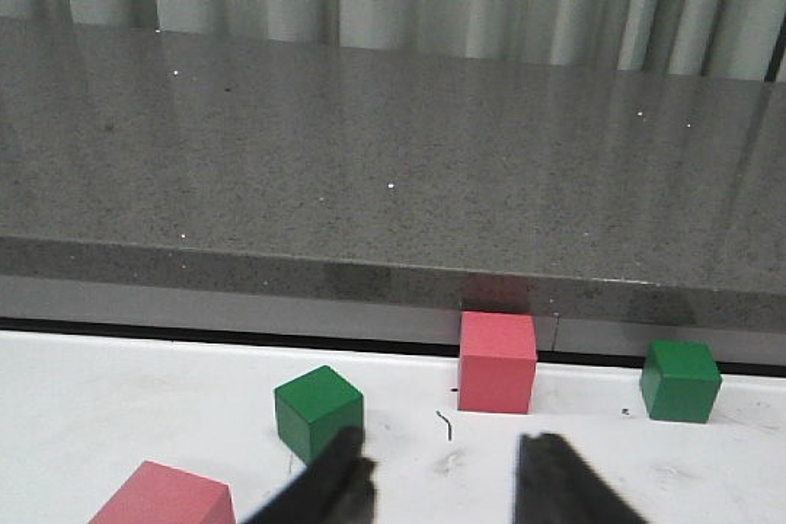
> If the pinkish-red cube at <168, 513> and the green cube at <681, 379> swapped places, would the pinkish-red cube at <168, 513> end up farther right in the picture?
Yes.
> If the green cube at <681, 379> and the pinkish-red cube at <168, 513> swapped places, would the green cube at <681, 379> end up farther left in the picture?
Yes.
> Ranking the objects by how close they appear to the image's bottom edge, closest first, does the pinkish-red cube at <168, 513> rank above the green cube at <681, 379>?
Yes.
